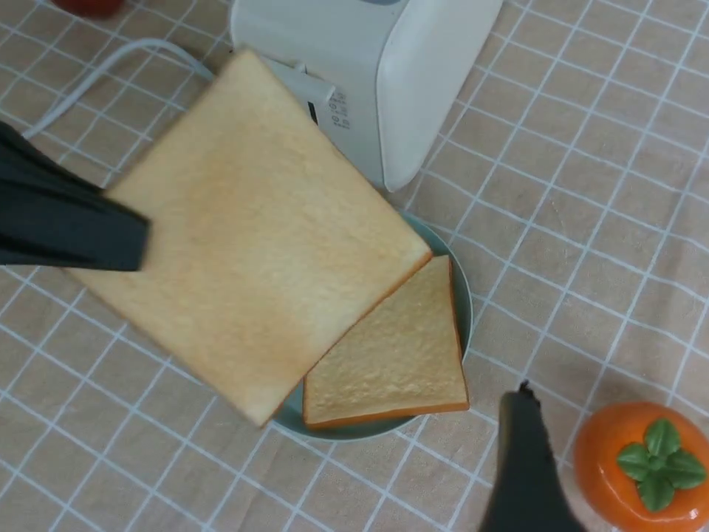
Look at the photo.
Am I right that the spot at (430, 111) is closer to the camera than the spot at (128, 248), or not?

no

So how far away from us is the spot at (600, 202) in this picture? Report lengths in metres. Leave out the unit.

0.535

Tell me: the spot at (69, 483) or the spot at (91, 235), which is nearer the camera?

spot at (91, 235)

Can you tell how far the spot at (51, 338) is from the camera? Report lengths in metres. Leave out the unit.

0.546

